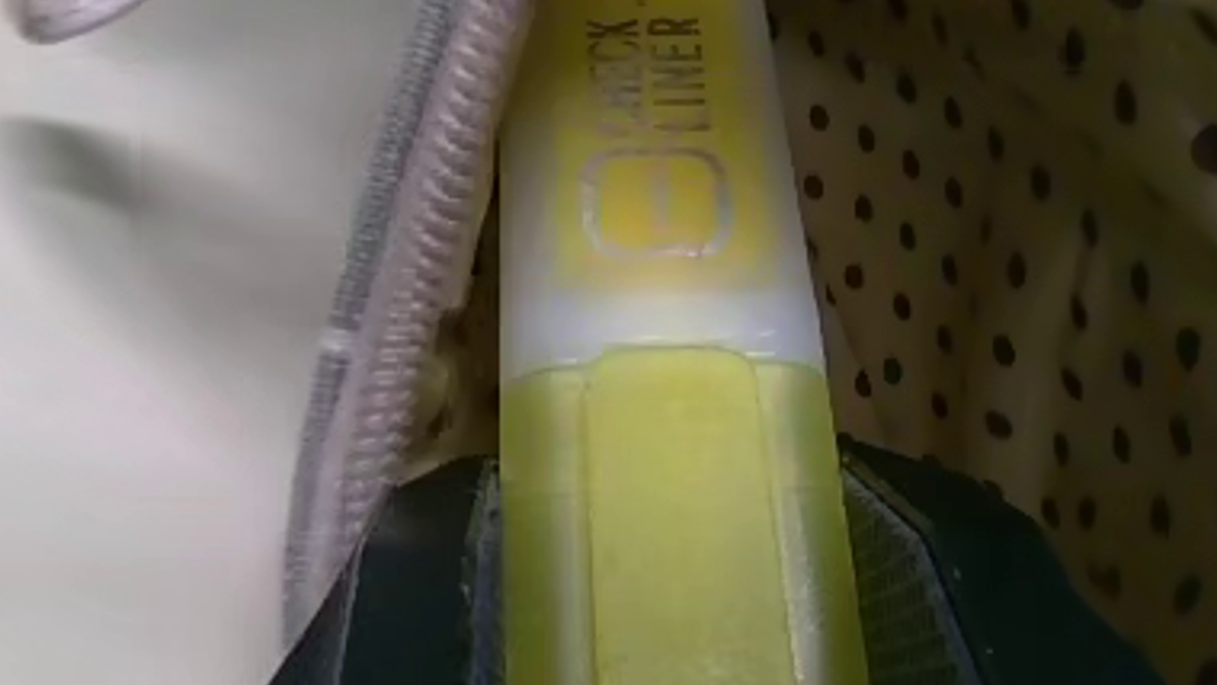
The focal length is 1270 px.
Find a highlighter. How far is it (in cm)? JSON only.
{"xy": [683, 638], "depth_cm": 8.2}
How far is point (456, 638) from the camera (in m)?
0.07
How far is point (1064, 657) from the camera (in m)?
0.07
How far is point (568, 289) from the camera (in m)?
0.10
